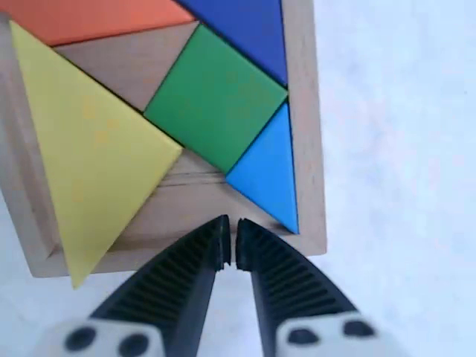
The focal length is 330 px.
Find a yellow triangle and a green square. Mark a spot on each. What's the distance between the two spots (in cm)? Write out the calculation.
Yellow triangle: pixel (106, 158), depth ≈ 11.8 cm
Green square: pixel (213, 103), depth ≈ 11.3 cm
Difference in the image plane ≈ 4.2 cm
Depth difference = 11.8 − 11.3 = 0.5 cm
Total distance = √(difference in the image plane² + depth difference²) = √(4.2² + 0.5²) = 4.2 cm
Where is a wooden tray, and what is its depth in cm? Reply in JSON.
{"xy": [194, 193], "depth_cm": 13.0}
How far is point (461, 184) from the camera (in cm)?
12.5
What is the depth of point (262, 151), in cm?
11.7
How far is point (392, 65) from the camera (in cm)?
11.3
